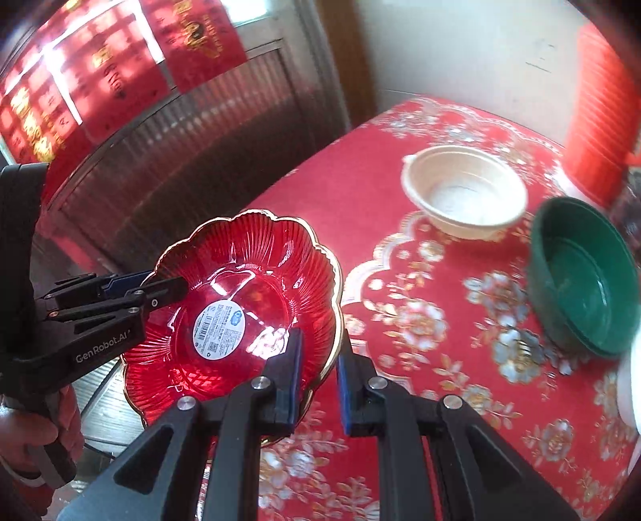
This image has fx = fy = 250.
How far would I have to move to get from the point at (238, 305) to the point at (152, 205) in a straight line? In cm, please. approximately 44 cm
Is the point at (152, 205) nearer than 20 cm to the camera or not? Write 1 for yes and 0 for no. 0
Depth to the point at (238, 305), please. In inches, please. approximately 6 in
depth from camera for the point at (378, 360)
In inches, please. approximately 8 in
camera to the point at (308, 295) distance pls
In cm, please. approximately 14 cm
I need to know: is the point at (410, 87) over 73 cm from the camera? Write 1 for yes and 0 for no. 0
